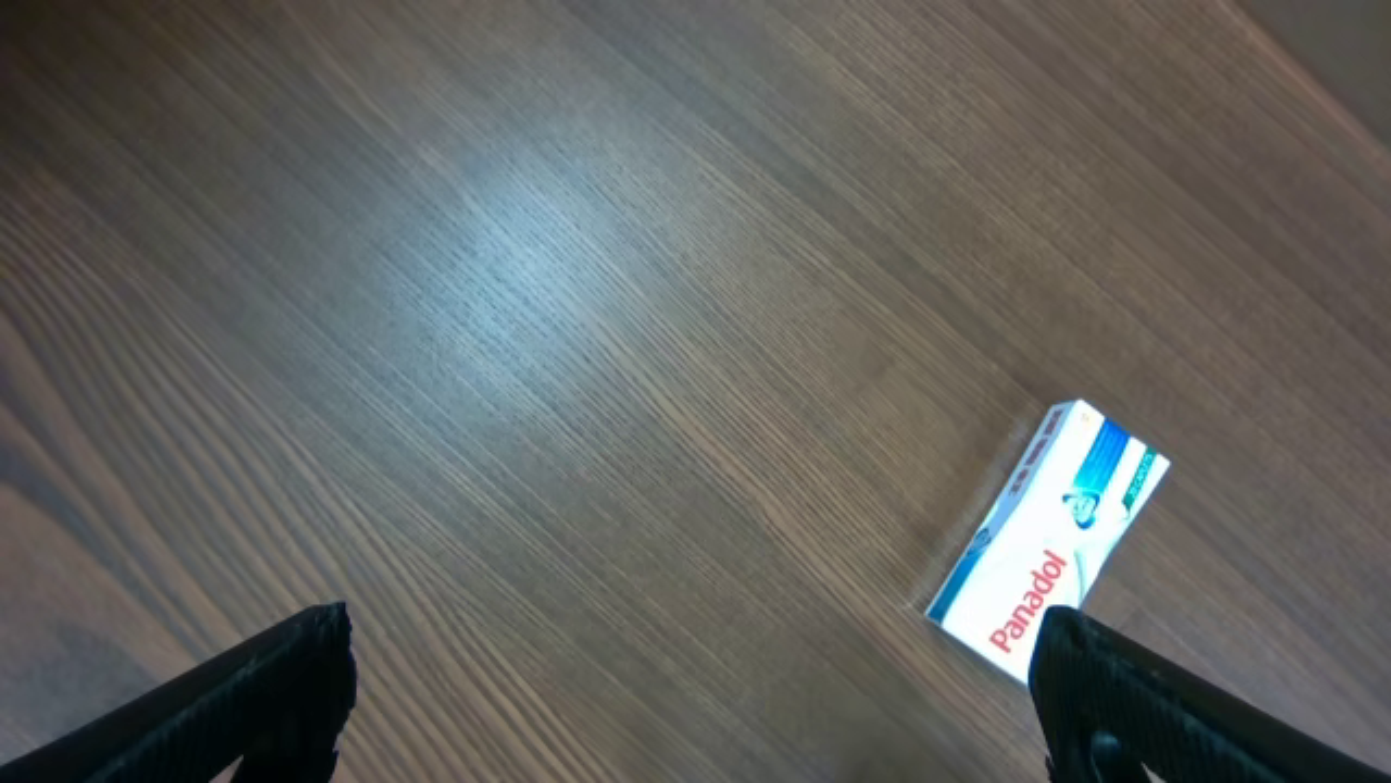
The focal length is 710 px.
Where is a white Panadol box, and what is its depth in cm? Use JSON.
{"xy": [1083, 477], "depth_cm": 30.9}
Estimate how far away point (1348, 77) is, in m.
0.367
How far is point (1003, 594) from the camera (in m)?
0.300
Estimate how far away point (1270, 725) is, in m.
0.063
